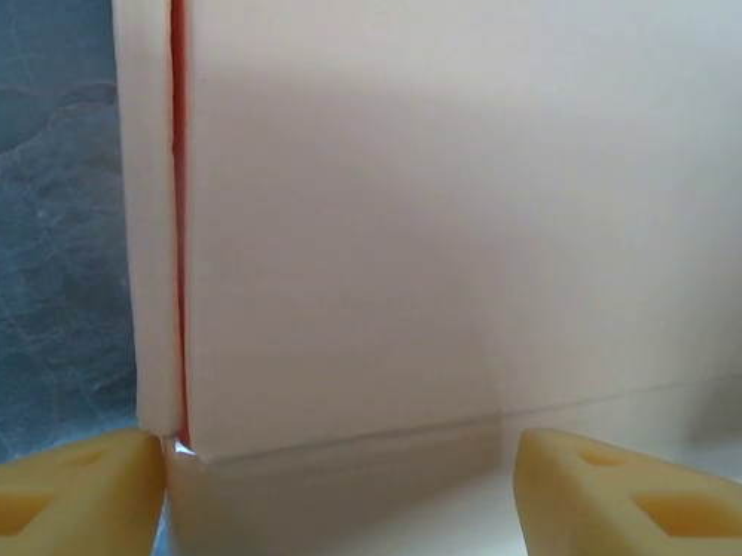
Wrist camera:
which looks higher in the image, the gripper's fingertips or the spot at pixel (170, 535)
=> the gripper's fingertips
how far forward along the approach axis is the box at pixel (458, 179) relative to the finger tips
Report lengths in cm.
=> 1.5
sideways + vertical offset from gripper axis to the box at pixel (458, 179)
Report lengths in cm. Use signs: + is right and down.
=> (1.8, -4.2)
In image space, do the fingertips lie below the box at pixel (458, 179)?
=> yes
